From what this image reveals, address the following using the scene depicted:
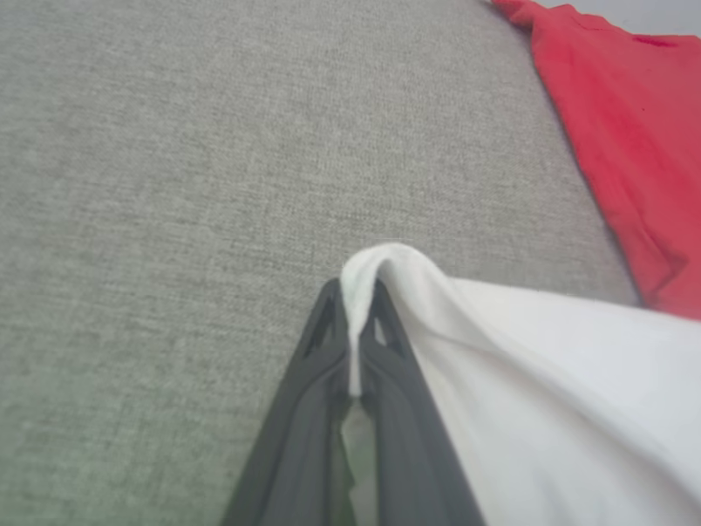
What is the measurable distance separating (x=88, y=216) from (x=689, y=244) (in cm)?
18.3

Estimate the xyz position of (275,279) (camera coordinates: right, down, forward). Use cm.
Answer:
(-1.8, 0.4, 10.7)

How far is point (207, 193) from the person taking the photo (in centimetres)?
11.9

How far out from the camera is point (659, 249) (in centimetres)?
13.5

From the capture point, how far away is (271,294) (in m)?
0.10

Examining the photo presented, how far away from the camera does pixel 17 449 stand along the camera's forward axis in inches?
3.08

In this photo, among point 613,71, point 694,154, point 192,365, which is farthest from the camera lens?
point 613,71

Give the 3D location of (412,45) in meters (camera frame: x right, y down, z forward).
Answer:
(0.029, -0.101, 0.194)

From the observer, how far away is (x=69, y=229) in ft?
0.34

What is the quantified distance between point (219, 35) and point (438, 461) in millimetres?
172

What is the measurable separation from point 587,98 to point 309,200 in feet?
0.49

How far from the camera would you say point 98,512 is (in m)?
0.08

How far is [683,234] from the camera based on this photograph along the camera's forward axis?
0.14 metres

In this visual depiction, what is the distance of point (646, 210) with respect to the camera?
14.4cm

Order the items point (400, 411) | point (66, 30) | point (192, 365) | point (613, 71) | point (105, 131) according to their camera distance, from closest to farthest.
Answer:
point (400, 411) → point (192, 365) → point (105, 131) → point (66, 30) → point (613, 71)

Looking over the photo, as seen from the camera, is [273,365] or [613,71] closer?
[273,365]

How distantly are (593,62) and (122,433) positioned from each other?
0.25 m

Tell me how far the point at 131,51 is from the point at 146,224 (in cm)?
8.0

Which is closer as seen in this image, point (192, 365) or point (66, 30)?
point (192, 365)

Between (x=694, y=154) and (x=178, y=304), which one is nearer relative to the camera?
(x=178, y=304)

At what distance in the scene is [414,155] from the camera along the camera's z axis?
0.474 feet

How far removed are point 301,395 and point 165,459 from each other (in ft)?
0.11

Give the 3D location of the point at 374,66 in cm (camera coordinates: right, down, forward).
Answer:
(1.0, -8.2, 17.5)
